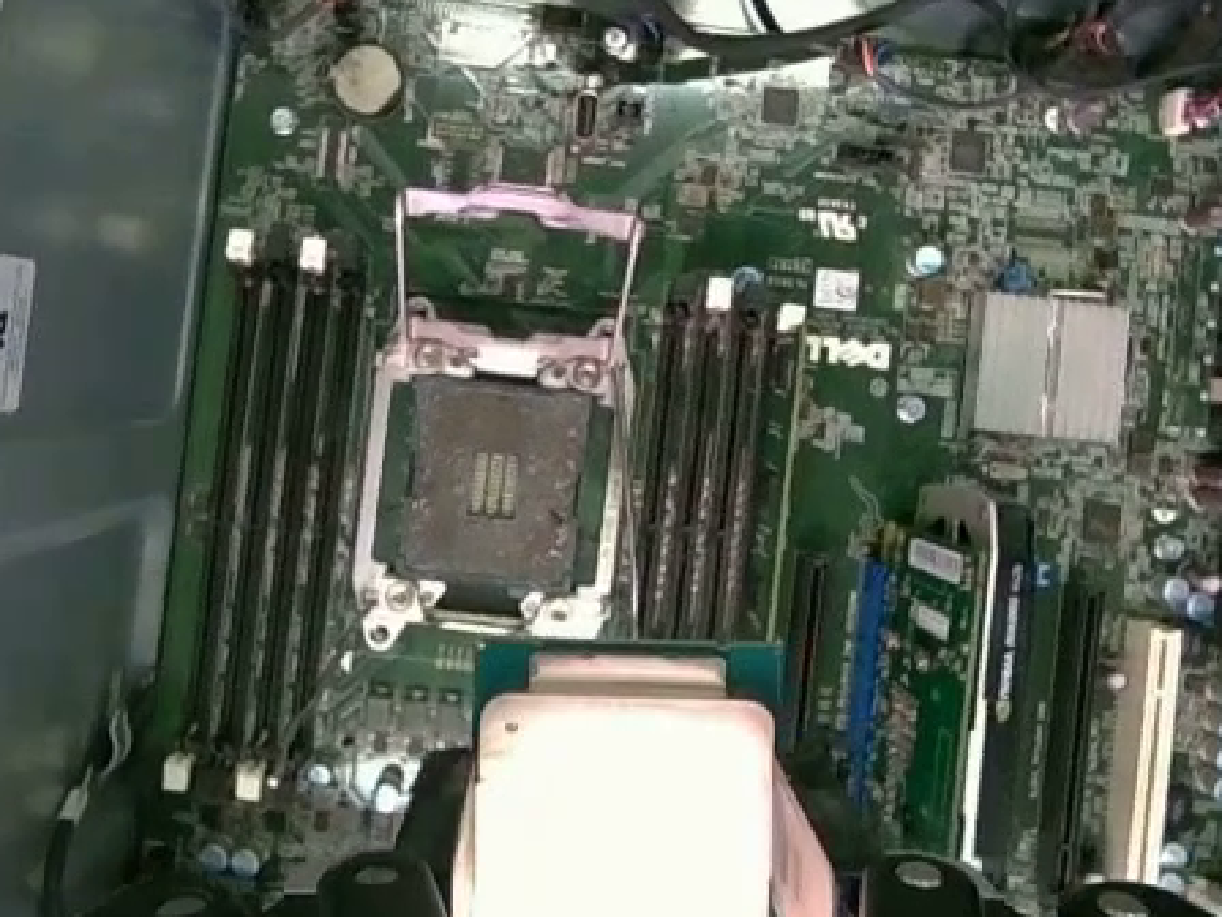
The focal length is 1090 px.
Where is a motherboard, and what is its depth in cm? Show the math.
Pixel: (860, 372)
Edge pixels: (192, 424), (1213, 543)
Span in the image = sqrt((1213 - 192)^2 + (543 - 424)^2) = 1028 px
Real span: about 30.8 cm
Depth = focal length * real span / span in the image = 1090 * 30.8 / 1028 = 32.7 cm
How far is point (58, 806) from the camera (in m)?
0.27
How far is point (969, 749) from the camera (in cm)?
25.1
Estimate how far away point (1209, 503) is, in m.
0.32
